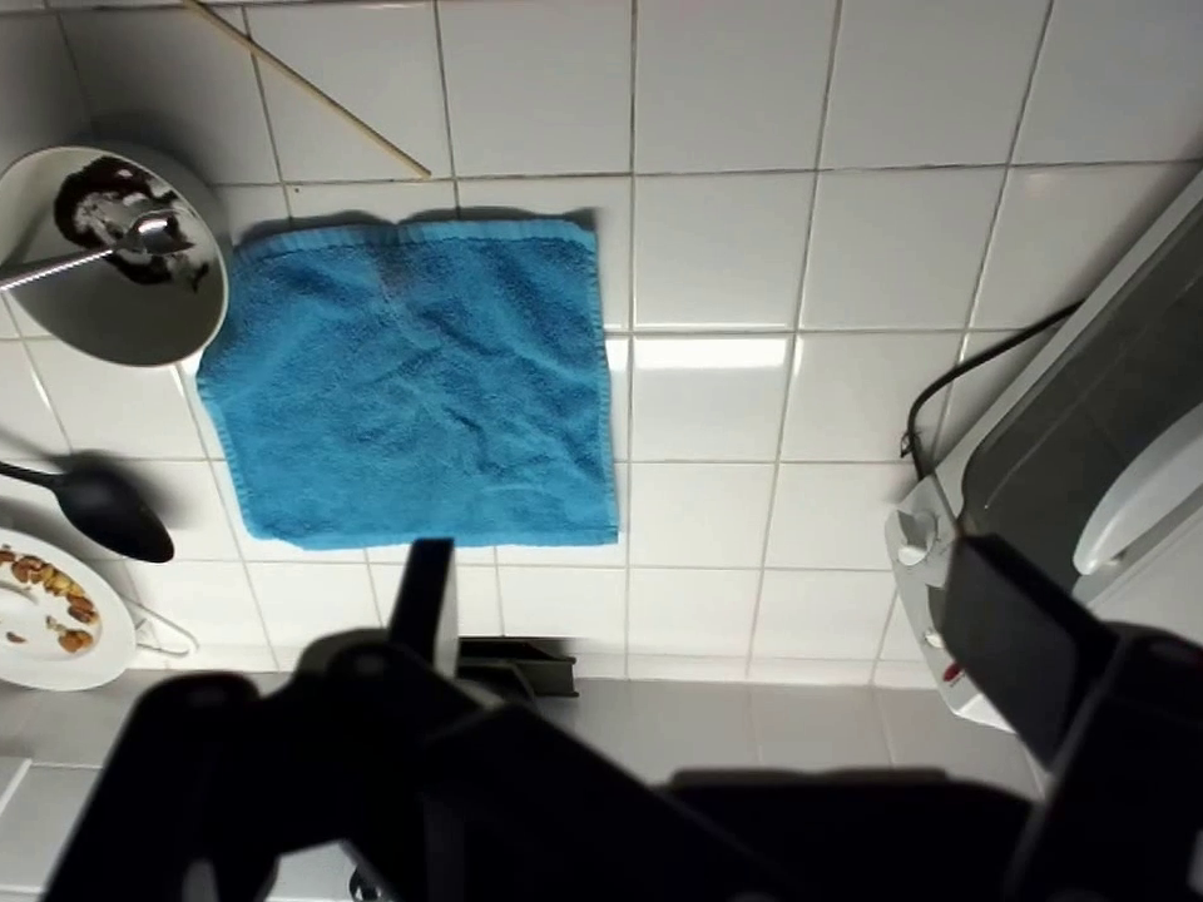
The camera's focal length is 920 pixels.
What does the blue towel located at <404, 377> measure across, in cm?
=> About 30.1 centimetres, judging by the image.
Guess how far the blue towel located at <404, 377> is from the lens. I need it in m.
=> It's 0.668 metres away.
